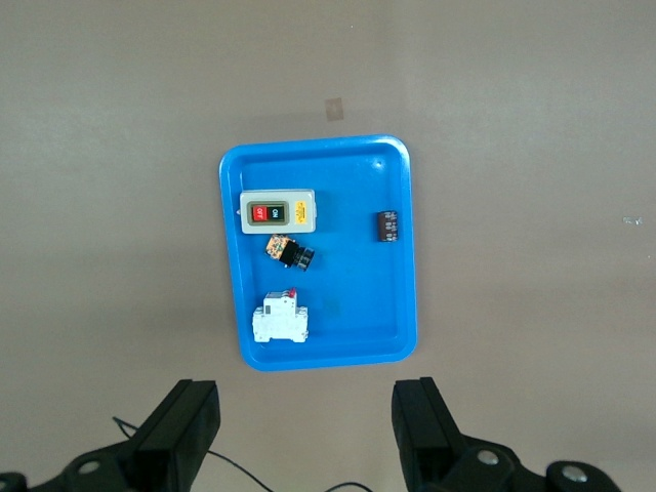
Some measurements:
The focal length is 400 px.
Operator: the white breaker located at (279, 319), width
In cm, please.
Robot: 7.8
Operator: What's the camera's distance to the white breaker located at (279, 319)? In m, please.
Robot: 0.571
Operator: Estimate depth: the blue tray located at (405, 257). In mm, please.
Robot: 568
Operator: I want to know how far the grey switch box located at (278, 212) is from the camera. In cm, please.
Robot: 52.4
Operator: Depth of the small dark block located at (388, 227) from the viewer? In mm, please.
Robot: 560
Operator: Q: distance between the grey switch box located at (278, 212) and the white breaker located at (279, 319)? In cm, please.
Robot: 15.6
